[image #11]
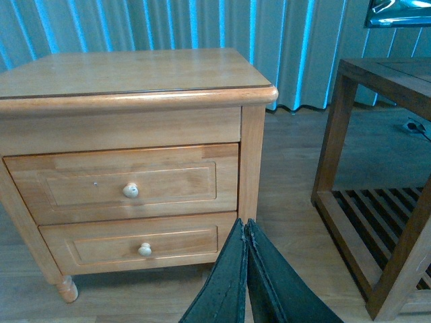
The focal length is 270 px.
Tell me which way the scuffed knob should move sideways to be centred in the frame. right
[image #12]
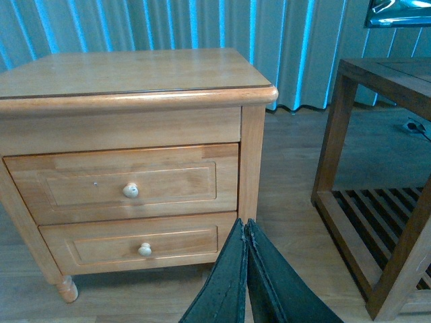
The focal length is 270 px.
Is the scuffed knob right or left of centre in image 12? left
